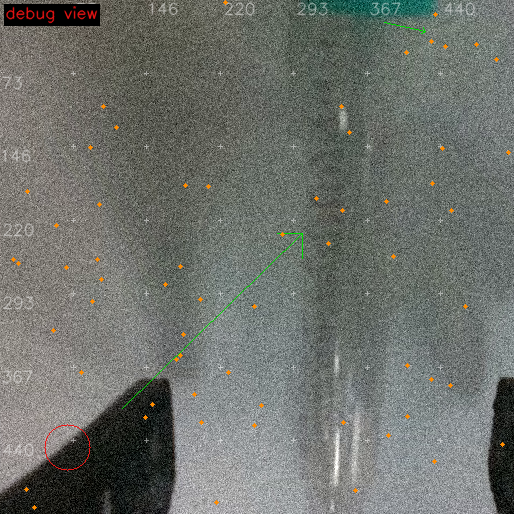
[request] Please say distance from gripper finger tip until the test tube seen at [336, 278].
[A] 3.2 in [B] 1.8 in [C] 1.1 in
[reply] C
